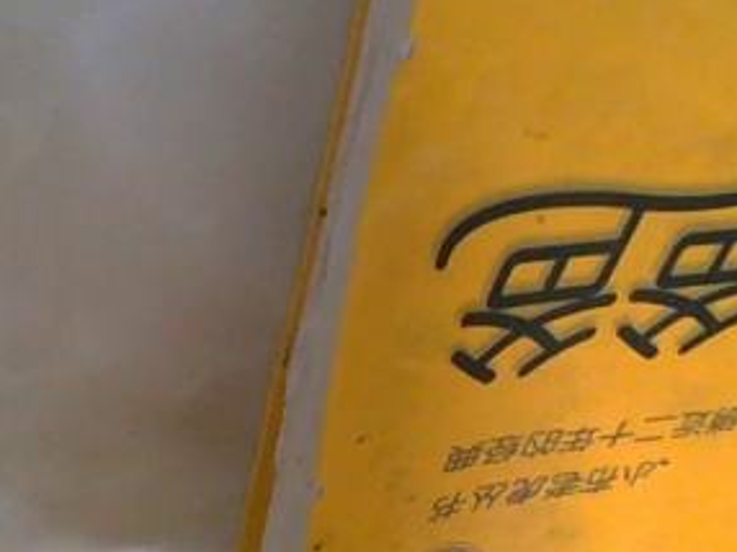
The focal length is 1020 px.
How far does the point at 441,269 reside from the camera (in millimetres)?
80

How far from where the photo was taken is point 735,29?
0.081 metres

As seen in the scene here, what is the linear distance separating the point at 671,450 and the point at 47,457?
5.9 centimetres

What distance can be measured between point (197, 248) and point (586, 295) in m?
0.033

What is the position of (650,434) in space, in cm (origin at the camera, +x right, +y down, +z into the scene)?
(2.7, 1.5, 9.7)

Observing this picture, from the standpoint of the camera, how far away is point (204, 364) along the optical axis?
3.64 inches

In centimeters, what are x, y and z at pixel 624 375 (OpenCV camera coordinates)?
(2.3, 0.9, 9.2)

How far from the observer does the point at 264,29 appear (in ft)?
0.266

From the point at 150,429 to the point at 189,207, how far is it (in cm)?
2.2

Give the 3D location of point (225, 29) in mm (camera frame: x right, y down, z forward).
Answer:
(-11, -19, 80)

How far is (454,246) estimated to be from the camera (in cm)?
8.0

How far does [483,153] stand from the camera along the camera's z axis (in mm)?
77

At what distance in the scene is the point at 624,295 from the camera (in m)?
0.088

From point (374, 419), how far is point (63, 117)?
0.035 m

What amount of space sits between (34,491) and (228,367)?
2.1cm

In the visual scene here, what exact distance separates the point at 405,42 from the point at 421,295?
2.0cm

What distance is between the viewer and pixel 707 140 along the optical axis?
0.277ft

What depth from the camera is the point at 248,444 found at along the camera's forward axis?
0.321 feet
